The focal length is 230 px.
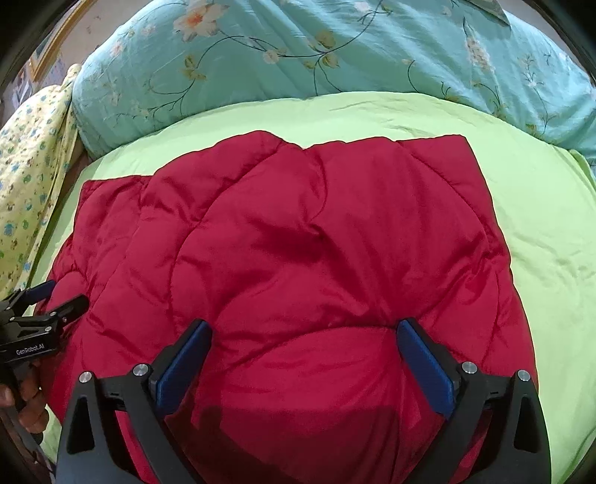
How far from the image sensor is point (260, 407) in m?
0.09

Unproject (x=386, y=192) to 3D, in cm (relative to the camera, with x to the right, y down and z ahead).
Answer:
(4.2, -3.1, 10.7)

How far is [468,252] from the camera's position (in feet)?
0.32

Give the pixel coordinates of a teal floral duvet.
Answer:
(335, 52)

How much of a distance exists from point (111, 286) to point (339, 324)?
5.65 inches

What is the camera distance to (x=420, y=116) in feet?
0.91

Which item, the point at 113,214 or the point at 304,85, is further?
the point at 304,85

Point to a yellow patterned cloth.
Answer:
(30, 156)

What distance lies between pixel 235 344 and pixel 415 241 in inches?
3.93

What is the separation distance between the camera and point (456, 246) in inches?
3.82

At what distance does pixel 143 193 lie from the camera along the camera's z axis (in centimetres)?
15.1

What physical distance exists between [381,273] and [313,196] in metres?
0.05

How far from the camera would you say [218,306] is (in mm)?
107

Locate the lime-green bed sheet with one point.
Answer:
[540,231]

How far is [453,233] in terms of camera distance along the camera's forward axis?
3.83 inches

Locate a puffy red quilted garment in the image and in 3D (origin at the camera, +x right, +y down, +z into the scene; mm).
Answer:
(291,242), at (-5, -6, 109)

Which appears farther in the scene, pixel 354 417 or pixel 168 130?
pixel 168 130

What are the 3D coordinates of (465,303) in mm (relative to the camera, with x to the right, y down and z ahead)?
(83, 25, 93)

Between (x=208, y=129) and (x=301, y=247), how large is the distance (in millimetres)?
376

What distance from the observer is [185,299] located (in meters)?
0.11

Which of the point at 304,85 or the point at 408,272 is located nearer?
the point at 408,272
